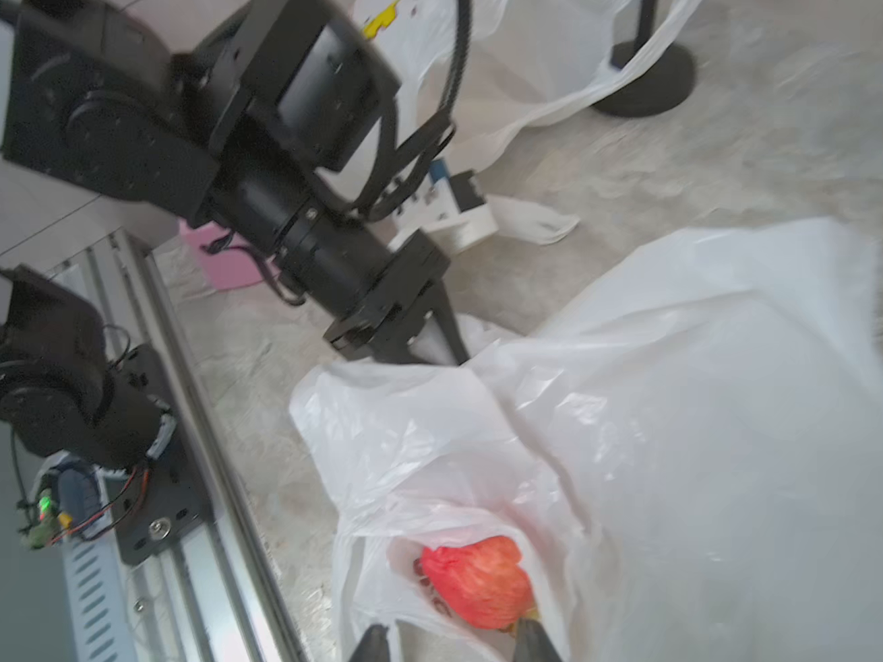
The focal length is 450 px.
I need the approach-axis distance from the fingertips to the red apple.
9.2 cm
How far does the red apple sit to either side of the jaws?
right 0.8 cm
